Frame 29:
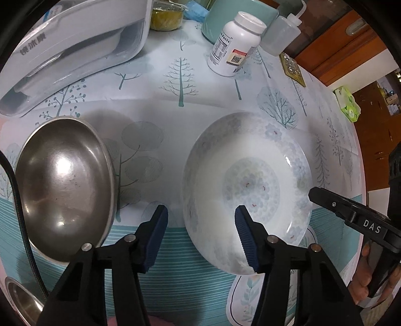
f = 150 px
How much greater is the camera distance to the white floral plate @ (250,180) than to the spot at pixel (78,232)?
2.9 inches farther.
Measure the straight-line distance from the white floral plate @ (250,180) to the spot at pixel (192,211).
Close to 3.2 inches.
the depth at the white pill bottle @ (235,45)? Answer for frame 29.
Maybe 5.4 inches.
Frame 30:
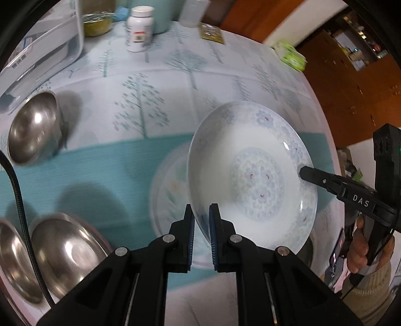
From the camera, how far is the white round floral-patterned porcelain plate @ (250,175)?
Roughly 6.8 inches from the viewpoint.
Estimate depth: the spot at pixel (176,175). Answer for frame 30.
Its depth is about 8.5 inches.
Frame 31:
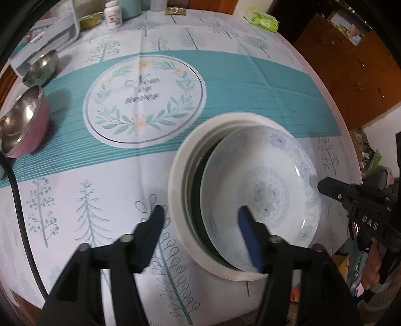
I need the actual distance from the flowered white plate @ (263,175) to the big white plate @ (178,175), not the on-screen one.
That's roughly 4.3 inches.
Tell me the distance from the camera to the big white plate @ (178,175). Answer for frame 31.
6.5 inches.
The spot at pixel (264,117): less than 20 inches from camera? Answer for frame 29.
Yes.
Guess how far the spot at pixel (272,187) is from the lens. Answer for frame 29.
Around 7.2 inches.
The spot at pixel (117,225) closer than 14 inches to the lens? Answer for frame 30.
Yes.
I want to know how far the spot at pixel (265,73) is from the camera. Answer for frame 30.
Roughly 13.9 inches from the viewpoint.
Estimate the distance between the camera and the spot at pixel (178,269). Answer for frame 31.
It's roughly 6.1 inches from the lens.
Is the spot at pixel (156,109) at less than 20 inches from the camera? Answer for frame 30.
Yes.
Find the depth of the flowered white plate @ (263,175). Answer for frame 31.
About 7.4 inches.
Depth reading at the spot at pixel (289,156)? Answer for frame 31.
Roughly 7.5 inches from the viewpoint.
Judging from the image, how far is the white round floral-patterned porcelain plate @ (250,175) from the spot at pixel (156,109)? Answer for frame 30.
approx 6.7 inches
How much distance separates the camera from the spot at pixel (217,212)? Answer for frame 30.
About 4.2 inches.
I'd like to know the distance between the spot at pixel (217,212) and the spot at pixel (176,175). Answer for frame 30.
Approximately 4.7 inches.
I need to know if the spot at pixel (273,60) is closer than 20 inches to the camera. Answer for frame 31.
Yes.
